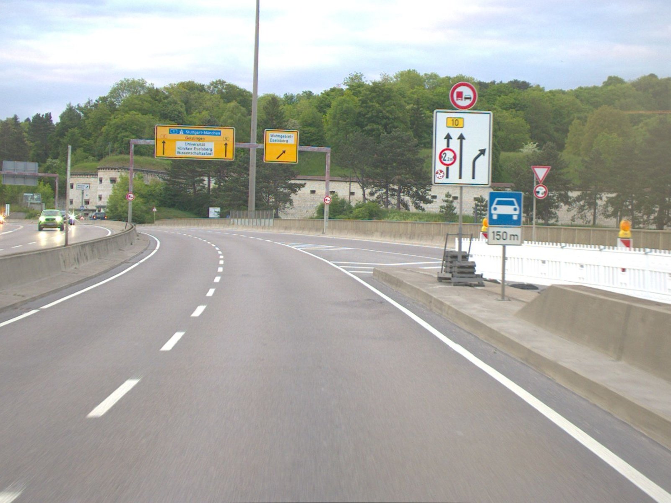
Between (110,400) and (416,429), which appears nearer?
(416,429)

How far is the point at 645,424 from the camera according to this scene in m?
10.9

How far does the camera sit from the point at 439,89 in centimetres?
3038

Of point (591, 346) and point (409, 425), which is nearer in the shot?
point (409, 425)

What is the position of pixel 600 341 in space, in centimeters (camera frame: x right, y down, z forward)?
(291, 98, 1575)

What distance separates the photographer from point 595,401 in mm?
12562

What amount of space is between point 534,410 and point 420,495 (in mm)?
3972

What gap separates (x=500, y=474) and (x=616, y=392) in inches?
133

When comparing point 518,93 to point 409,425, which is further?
point 518,93

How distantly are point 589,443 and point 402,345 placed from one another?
839 centimetres

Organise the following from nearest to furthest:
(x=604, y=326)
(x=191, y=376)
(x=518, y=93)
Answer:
(x=191, y=376)
(x=604, y=326)
(x=518, y=93)

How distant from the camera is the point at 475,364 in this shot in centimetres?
1596

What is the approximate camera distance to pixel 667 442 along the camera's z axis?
401 inches

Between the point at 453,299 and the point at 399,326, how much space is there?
342 cm

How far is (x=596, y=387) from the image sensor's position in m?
12.8

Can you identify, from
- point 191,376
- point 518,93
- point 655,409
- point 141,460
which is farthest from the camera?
point 518,93

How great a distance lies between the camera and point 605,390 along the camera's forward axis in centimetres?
1244

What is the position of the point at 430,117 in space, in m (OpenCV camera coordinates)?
(2.02, -2.83, 30.43)

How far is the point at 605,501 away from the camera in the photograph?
26.8 ft

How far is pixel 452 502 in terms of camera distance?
26.4 ft

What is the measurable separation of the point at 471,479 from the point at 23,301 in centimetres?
1802

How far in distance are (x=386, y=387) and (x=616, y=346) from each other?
282cm

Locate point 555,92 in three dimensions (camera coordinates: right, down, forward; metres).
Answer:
(4.64, -3.32, 30.23)
